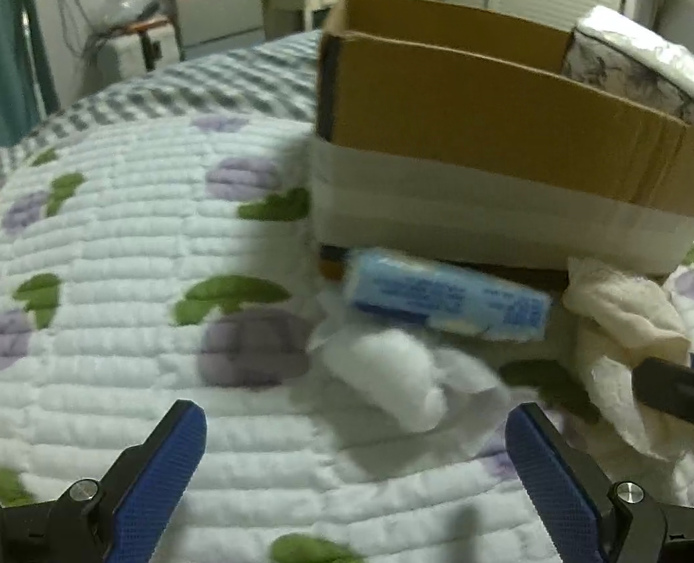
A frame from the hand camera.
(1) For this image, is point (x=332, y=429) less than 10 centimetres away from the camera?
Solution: no
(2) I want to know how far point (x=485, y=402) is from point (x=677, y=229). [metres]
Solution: around 0.138 metres
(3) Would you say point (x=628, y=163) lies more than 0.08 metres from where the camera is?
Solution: yes
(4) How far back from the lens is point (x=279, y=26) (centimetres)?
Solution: around 171.0 centimetres
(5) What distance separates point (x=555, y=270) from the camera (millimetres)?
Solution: around 175 millimetres
